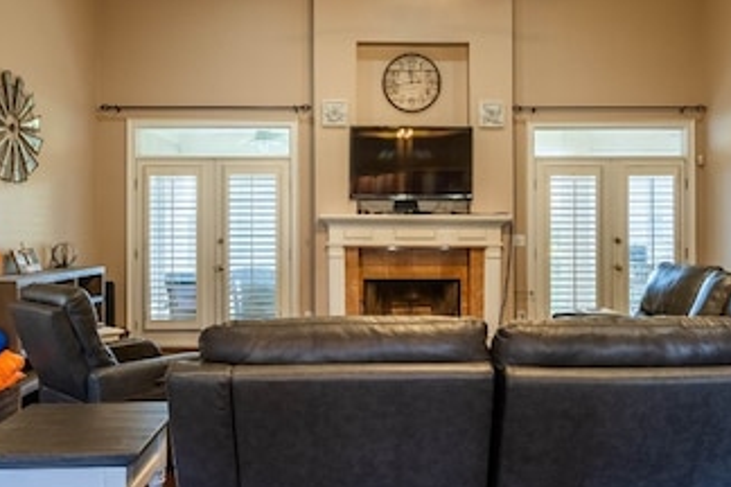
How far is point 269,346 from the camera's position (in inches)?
71.2

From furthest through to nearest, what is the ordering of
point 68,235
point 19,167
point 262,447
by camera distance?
1. point 68,235
2. point 19,167
3. point 262,447

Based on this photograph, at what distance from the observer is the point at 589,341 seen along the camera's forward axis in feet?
6.02

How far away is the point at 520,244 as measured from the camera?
20.9ft

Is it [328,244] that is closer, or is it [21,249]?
[21,249]

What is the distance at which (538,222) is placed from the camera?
20.9 feet

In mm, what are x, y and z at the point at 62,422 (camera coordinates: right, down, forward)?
(-1008, 593, 2167)

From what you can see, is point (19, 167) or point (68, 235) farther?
point (68, 235)

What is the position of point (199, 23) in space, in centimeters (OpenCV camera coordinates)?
(-166, -221, 637)

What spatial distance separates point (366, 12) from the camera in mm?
6168

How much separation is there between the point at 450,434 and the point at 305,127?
16.4 ft

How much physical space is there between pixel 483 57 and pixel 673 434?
501 centimetres

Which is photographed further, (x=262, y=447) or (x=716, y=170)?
(x=716, y=170)

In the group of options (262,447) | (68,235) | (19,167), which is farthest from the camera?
(68,235)

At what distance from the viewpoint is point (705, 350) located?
6.00 feet

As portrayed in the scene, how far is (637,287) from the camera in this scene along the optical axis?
21.0 ft

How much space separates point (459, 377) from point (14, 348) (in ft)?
11.9

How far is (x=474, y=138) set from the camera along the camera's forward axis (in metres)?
6.23

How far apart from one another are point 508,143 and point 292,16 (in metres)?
2.49

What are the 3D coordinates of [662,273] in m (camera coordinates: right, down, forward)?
(2.42, 0.24, 5.19)

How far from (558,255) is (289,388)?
5130 mm

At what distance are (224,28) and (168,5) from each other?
610 mm

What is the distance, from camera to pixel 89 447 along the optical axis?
76.2 inches
